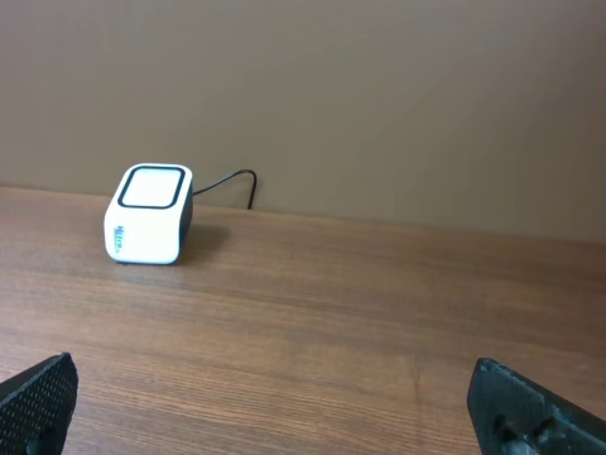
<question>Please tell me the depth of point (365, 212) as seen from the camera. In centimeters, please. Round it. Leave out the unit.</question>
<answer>63</answer>
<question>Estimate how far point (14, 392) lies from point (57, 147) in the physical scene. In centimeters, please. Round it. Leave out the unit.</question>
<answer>67</answer>
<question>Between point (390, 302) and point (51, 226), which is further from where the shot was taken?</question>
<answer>point (51, 226)</answer>
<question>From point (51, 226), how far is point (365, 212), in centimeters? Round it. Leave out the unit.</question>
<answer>46</answer>
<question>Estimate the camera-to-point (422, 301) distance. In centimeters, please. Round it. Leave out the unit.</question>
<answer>45</answer>
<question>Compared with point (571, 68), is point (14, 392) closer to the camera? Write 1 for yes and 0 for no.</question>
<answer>1</answer>
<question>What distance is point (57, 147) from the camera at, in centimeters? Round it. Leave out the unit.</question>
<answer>63</answer>
